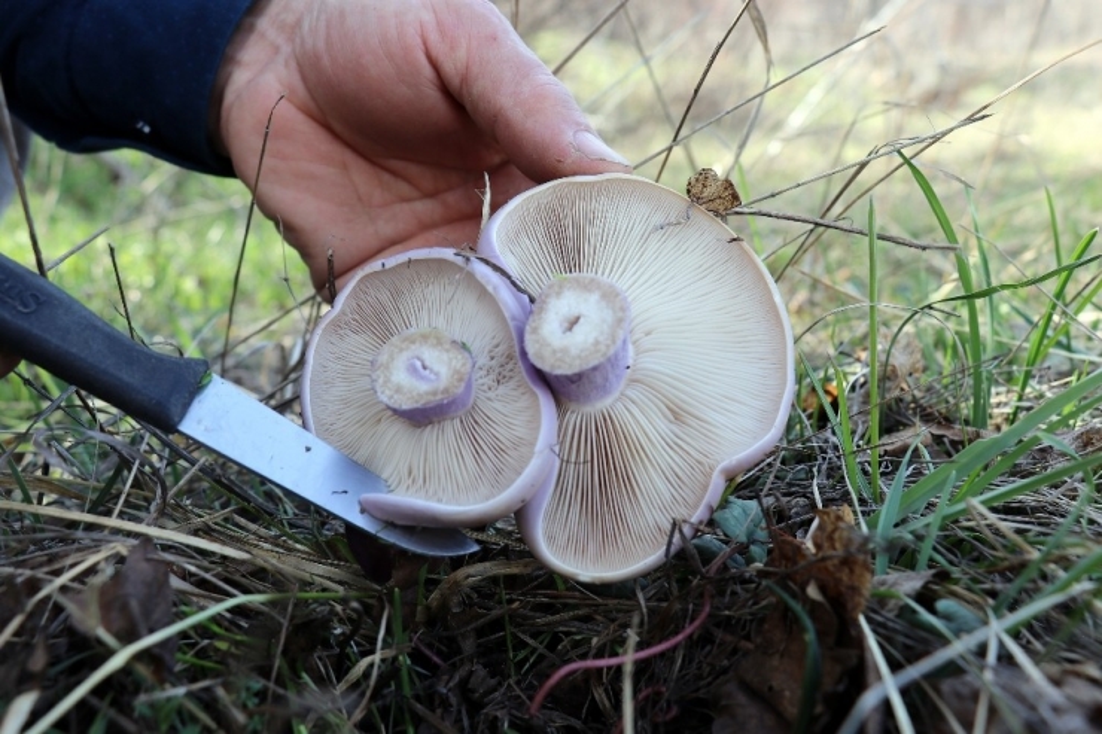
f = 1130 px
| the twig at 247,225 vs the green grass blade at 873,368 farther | The twig. |
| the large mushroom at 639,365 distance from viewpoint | 31 cm. |
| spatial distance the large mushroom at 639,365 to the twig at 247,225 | 15 cm. |
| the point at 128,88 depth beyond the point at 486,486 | 18 cm. |
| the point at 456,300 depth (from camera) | 31 cm. |
